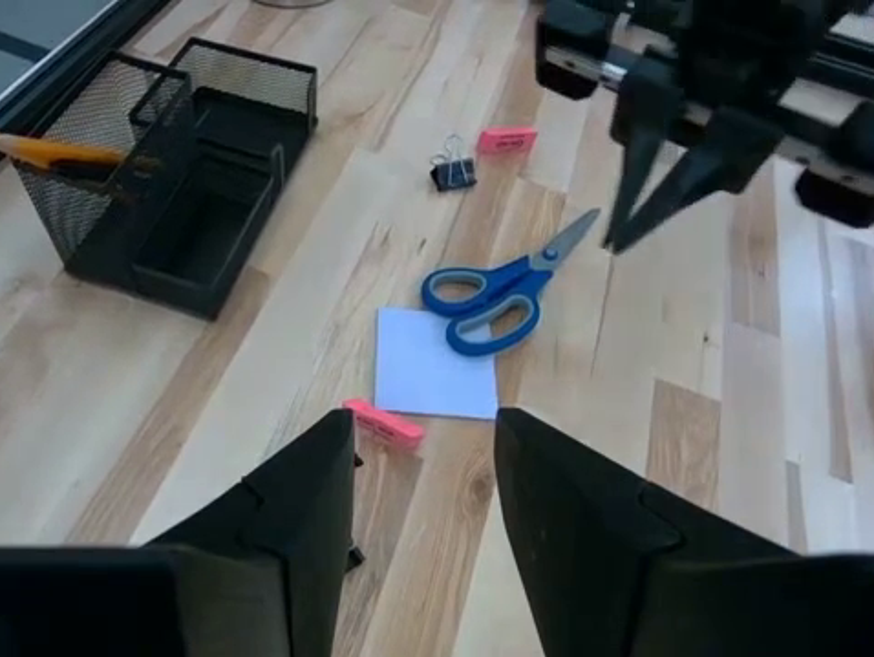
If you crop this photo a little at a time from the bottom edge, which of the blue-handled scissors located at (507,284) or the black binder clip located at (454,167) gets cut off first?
The blue-handled scissors
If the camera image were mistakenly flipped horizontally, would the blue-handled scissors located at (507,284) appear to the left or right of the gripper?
Left
